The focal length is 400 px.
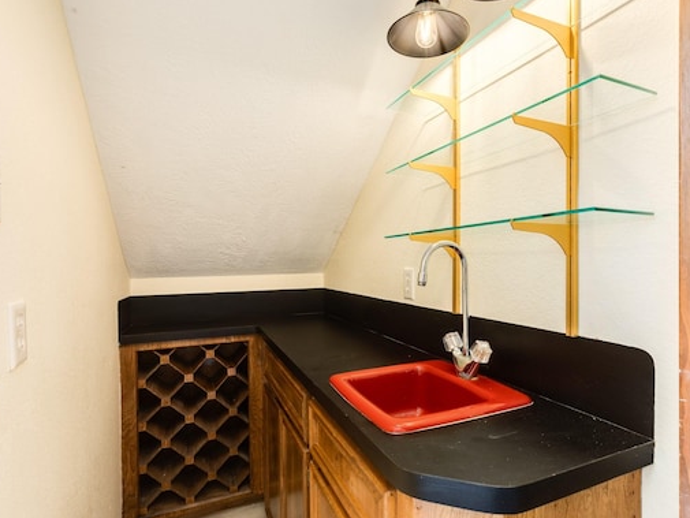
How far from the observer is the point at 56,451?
41.6 inches

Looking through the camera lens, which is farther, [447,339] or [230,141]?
[230,141]

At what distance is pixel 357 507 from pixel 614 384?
25.0 inches

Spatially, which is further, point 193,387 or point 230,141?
point 193,387

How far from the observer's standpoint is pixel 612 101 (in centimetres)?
87

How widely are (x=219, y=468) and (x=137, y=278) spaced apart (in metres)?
1.11

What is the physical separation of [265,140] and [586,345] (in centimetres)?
145

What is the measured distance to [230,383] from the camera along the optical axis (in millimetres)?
2223

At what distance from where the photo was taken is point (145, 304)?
2.29 metres

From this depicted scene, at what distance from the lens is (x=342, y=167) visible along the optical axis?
1.98 metres

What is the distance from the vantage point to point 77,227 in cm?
130

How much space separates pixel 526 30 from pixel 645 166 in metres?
0.54

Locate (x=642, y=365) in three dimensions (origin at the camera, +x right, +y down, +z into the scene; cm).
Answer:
(61, 22, 78)

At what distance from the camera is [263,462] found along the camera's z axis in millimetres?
2083

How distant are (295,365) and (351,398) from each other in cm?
41

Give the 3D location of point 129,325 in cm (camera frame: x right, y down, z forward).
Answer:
(-112, 35, 219)

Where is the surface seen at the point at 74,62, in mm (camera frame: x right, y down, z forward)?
(-882, -645, 1396)

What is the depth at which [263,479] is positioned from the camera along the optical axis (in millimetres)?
2080

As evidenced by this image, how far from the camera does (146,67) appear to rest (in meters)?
1.47

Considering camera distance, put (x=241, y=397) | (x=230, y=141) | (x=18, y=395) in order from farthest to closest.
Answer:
(x=241, y=397), (x=230, y=141), (x=18, y=395)

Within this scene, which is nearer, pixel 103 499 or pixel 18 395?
pixel 18 395

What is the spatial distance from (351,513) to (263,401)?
1.22 meters

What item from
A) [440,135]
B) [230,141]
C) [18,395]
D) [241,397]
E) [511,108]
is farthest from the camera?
[241,397]
